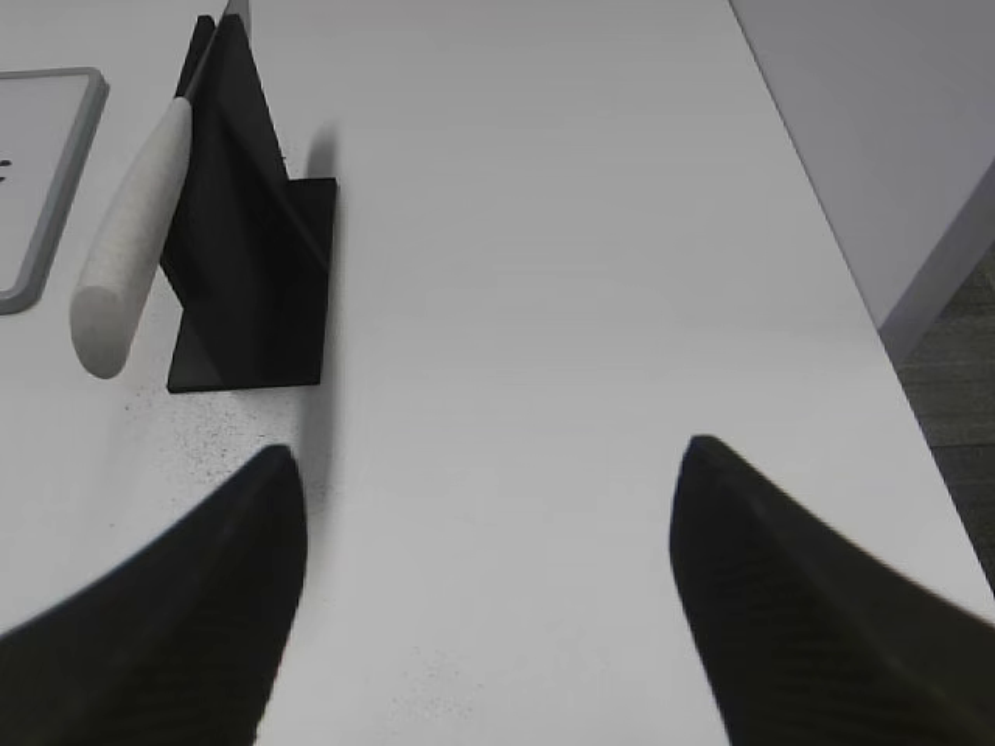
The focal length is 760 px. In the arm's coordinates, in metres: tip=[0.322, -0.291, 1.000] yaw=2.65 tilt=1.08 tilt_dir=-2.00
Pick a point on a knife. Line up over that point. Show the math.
Knife: at (134, 240)
Spot straight below the gripper: below the image
Gap right in the image ≈ -0.127 m
Gap up in the image ≈ 0.136 m
Image right, in the arm's axes = (cos(yaw), sin(yaw)) = (cos(2.65), sin(2.65)) = (-0.882, 0.472)
Image up, in the arm's axes = (-sin(yaw), cos(yaw)) = (-0.472, -0.882)
Move = gap right × image right + gap up × image up = -0.127 × (-0.882, 0.472) + 0.136 × (-0.472, -0.882) = (0.048, -0.180) m
New position = tip + move = (0.322, -0.291) + (0.048, -0.180) = (0.370, -0.471) m
Distance to move = √(0.048² + (-0.180)²) = 0.186 m
Lined up already (within 0.02 m)? 0.186 ≥ 0.02, so no
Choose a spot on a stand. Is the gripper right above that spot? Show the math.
Stand: at (249, 264)
Spot straight below the gripper: below the image
Gap right in the image ≈ -0.134 m
Gap up in the image ≈ 0.211 m
Image right, in the arm's axes = (cos(yaw), sin(yaw)) = (cos(2.65), sin(2.65)) = (-0.882, 0.472)
Image up, in the arm's axes = (-sin(yaw), cos(yaw)) = (-0.472, -0.882)
Move = gap right × image right + gap up × image up = -0.134 × (-0.882, 0.472) + 0.211 × (-0.472, -0.882) = (0.019, -0.249) m
New position = tip + move = (0.322, -0.291) + (0.019, -0.249) = (0.341, -0.540) m
Distance to move = √(0.019² + (-0.249)²) = 0.250 m
Lined up (within 0.02 m)? 0.250 ≥ 0.02, so no
